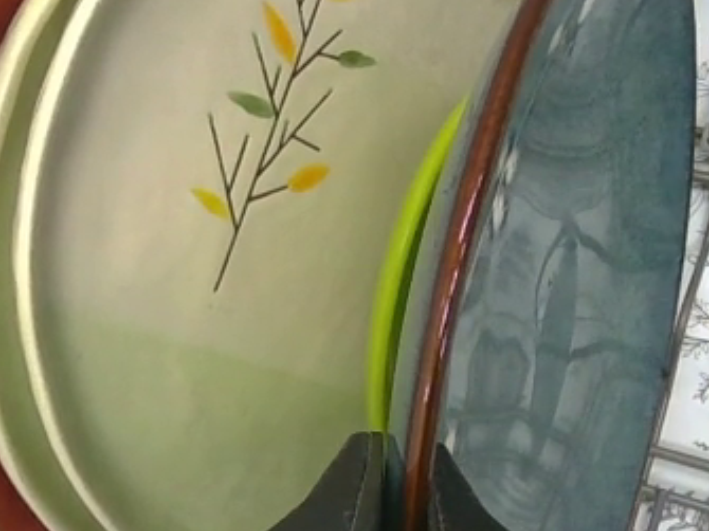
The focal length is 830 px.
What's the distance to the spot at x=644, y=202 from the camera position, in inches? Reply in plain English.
The z-distance from the camera to the spot at x=644, y=202 is 9.7 inches.
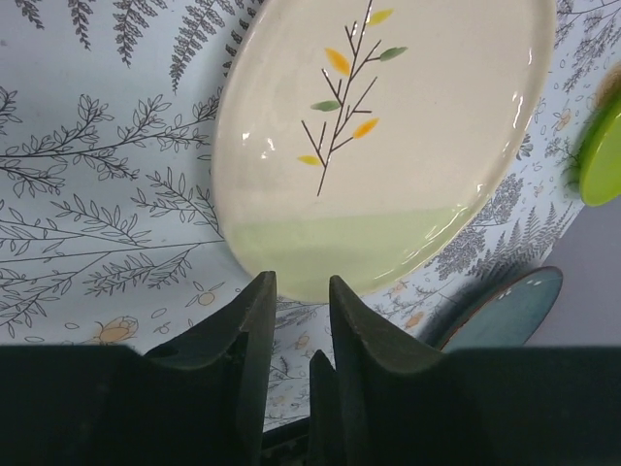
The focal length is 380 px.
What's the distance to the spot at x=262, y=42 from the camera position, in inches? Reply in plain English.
The z-distance from the camera to the spot at x=262, y=42 is 5.6 inches.
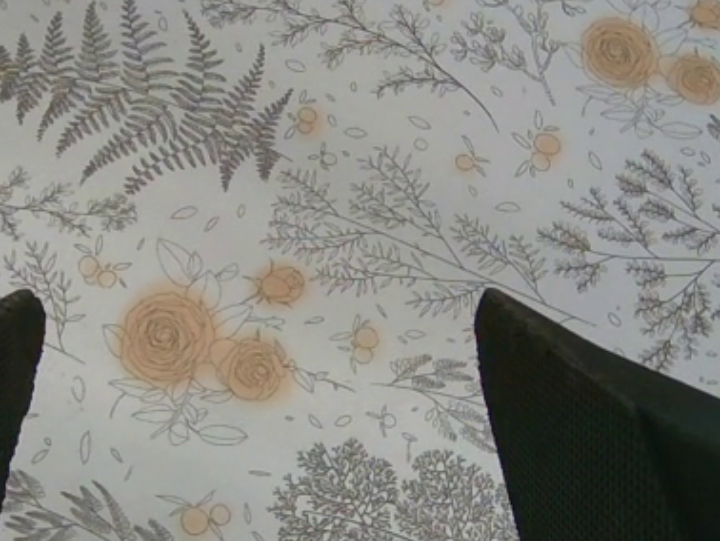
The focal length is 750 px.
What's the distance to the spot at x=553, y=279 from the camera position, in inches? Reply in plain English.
The z-distance from the camera to the spot at x=553, y=279 is 14.1 inches.
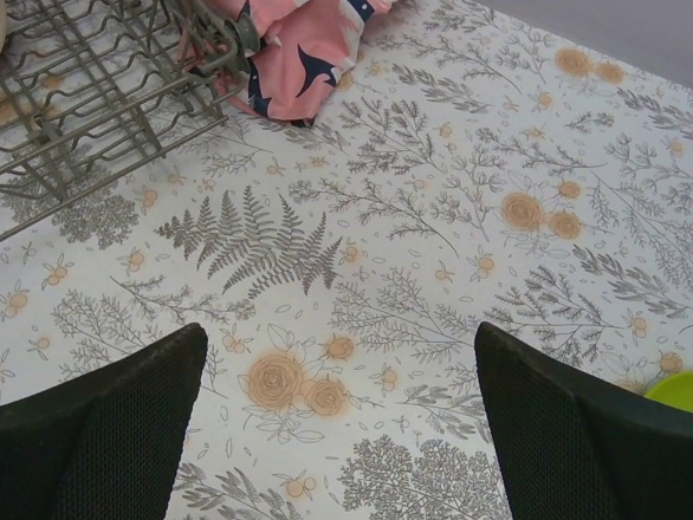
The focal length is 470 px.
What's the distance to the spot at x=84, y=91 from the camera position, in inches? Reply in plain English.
The z-distance from the camera to the spot at x=84, y=91 is 17.3 inches.
